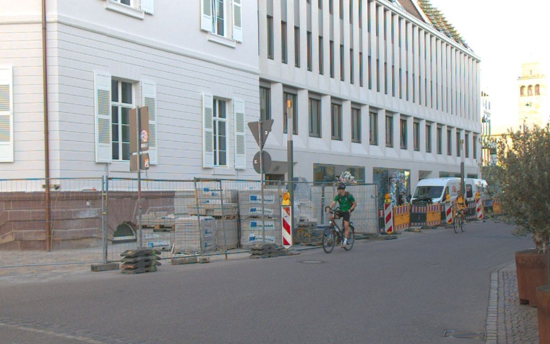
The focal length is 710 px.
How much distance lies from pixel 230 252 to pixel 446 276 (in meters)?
5.87

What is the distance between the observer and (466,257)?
17672 mm

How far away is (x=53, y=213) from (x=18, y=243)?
138 cm

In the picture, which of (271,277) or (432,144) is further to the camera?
(432,144)

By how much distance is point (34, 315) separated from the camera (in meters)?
9.33

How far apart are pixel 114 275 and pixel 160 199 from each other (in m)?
10.8

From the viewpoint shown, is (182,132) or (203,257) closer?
(203,257)

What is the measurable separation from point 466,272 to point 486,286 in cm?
208

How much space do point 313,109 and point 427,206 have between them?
7898 millimetres

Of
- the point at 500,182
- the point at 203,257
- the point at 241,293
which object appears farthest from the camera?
the point at 203,257

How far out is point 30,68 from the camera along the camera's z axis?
21.1 m

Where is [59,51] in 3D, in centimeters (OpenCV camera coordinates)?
(-642, -341, 2106)

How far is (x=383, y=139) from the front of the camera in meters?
44.4

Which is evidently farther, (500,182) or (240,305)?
(240,305)

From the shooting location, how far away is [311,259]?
16796 millimetres

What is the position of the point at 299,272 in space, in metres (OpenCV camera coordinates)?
(0.51, 1.95, 14.26)

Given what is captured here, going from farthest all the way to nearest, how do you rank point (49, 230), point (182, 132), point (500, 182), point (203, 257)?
point (182, 132) > point (49, 230) > point (203, 257) > point (500, 182)

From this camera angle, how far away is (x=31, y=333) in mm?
8093

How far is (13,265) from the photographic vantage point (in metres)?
17.5

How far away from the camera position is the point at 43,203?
68.9 feet

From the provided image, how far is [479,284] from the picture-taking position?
42.7 feet

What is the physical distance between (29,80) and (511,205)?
57.8 ft

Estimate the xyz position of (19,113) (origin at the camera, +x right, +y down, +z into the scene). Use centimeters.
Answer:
(-767, -167, 2108)
